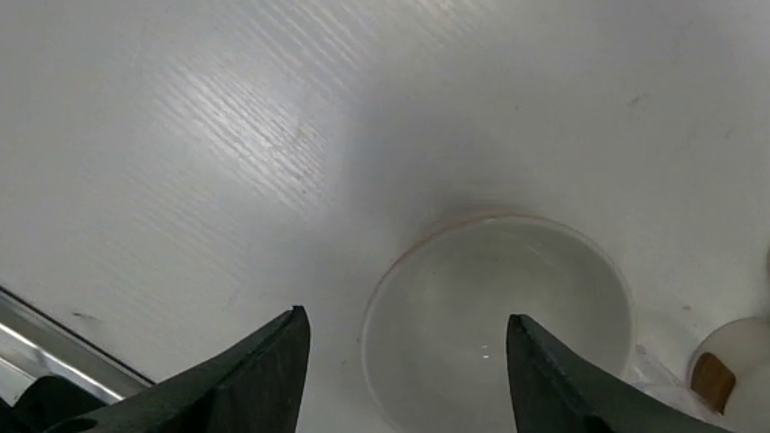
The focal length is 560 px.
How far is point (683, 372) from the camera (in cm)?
31.8
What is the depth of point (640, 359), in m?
0.31
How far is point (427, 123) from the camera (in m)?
0.26
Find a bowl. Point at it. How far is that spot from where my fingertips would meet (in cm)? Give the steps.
Where the fingertips would meet: pixel (405, 323), depth ≈ 14.9 cm
Bowl: pixel (440, 309), depth ≈ 29.4 cm
Forward = object depth - fingertip depth = 29.4 - 14.9 = 14.5 cm
Right of the fingertips ≈ 1.3 cm
Down from the fingertips ≈ 1.0 cm
Total distance = √(forward² + right² + down²) = √(14.5² + 1.3² + 1.0²) = 14.6 cm
